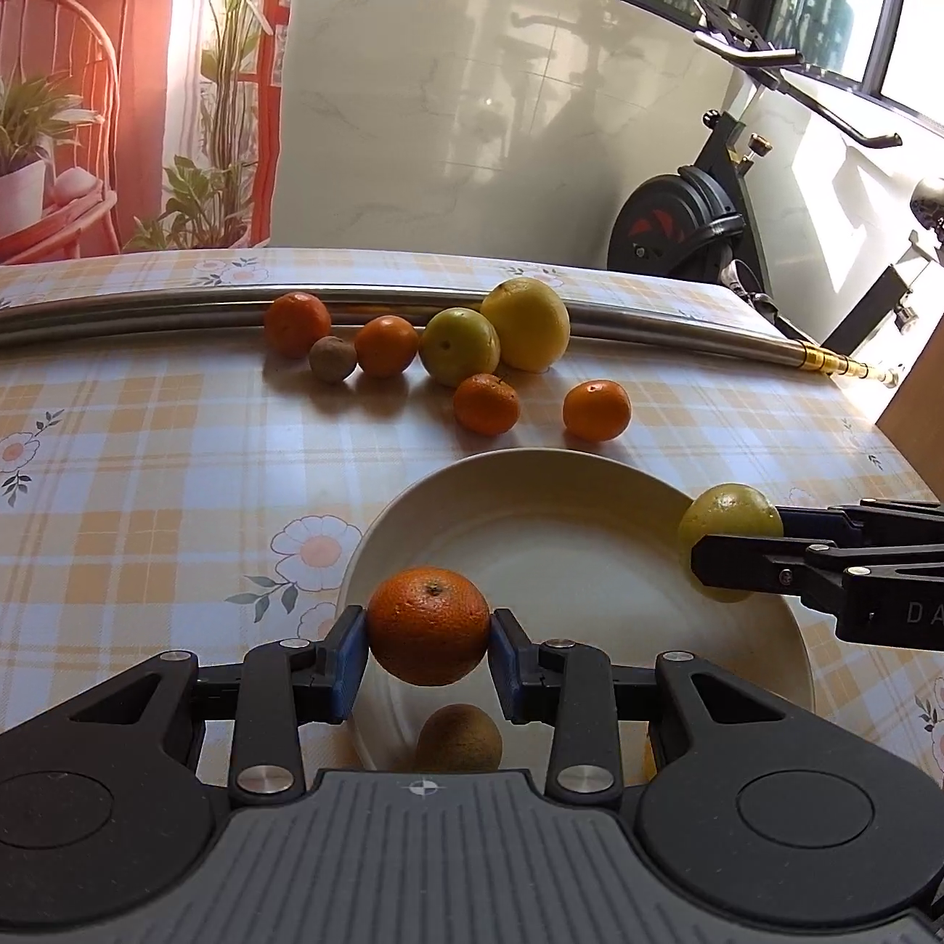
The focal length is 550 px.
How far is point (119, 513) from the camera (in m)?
0.21
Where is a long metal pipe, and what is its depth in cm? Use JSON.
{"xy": [223, 306], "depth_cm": 30.7}
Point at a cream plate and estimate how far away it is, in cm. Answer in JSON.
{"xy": [566, 539], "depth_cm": 23.8}
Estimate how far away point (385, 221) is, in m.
1.30
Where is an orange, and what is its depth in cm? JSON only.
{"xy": [428, 621], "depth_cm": 13.6}
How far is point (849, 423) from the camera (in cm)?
40.2
